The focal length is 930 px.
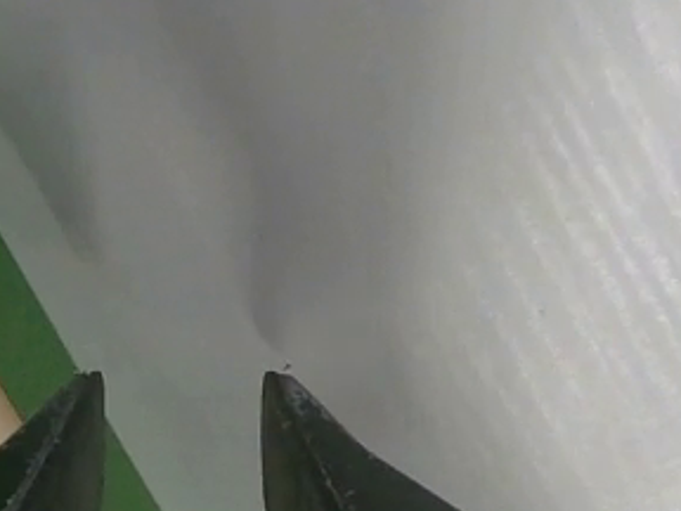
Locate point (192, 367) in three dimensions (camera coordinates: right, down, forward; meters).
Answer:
(-0.026, 0.020, 0.160)

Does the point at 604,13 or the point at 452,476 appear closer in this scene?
the point at 604,13

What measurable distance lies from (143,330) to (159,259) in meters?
0.015

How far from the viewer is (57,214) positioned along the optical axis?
0.153 metres

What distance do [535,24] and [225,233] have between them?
55 mm

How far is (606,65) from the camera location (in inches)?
4.84

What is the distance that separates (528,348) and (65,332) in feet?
0.263

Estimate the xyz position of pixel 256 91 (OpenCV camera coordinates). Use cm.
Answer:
(-1.3, -2.4, 13.5)

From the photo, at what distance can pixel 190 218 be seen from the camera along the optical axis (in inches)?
5.79

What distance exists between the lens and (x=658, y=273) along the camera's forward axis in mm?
133

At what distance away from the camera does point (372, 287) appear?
145 mm

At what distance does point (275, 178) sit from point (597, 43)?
1.87 inches

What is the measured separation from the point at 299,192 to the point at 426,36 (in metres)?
0.030

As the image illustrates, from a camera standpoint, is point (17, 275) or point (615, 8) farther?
point (17, 275)

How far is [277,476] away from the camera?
12.1 centimetres

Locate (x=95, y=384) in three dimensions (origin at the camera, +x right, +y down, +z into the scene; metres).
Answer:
(-0.036, 0.019, 0.134)

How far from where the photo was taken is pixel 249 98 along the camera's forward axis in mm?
136

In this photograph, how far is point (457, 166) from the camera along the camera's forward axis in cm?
13.3

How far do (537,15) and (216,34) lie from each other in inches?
1.71

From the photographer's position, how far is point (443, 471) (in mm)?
157
